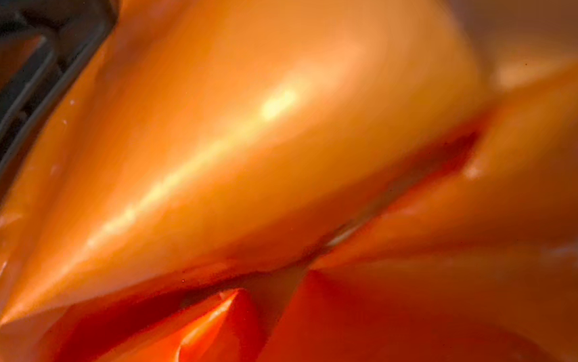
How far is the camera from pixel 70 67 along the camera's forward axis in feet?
0.328

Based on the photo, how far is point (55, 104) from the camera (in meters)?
0.106

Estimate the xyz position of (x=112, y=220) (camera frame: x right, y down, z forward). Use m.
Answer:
(-0.027, 0.005, 0.067)

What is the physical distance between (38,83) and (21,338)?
0.182 feet

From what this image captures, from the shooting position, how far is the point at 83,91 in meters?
0.101

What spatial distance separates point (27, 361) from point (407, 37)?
0.322 ft

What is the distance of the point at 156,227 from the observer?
0.065 metres

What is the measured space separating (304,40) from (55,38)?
0.225ft

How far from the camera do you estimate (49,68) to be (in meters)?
0.097

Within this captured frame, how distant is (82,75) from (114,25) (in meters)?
0.013

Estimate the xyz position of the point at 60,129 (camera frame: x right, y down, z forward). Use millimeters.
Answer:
(-56, -13, 104)

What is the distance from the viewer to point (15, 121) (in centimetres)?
10.2

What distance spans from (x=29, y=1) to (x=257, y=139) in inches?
2.51

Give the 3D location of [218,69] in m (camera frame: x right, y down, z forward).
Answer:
(-0.009, -0.013, 0.059)

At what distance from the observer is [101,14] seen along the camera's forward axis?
0.097 m

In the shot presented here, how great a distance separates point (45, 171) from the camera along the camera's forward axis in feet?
0.345

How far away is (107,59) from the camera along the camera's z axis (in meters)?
0.097
